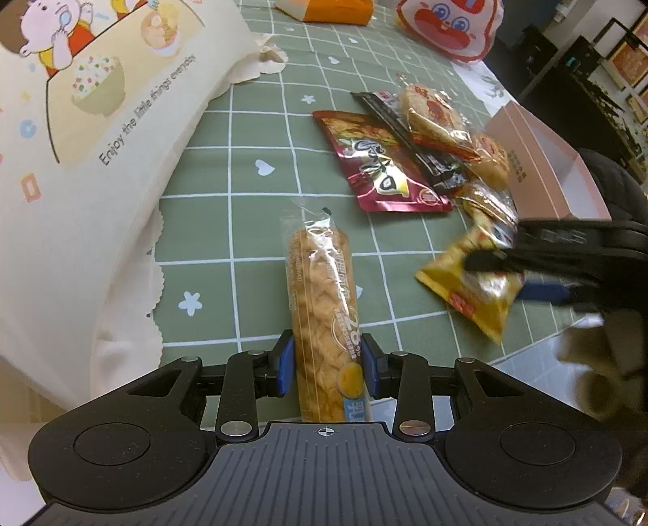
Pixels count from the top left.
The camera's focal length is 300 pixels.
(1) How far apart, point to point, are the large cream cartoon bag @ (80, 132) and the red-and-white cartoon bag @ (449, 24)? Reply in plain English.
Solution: It comes to 62.1 cm.
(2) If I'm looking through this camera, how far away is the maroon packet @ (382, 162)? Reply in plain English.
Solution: I'd estimate 22.6 cm.
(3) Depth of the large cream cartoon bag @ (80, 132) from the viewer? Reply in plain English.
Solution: Roughly 9.9 cm.
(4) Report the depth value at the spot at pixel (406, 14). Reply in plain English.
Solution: The camera is 41.5 cm from the spot at pixel (406, 14).
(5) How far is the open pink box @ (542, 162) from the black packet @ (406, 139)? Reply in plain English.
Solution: Close to 16.9 cm.
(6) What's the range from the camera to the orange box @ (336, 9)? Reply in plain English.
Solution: Its depth is about 35.1 cm.
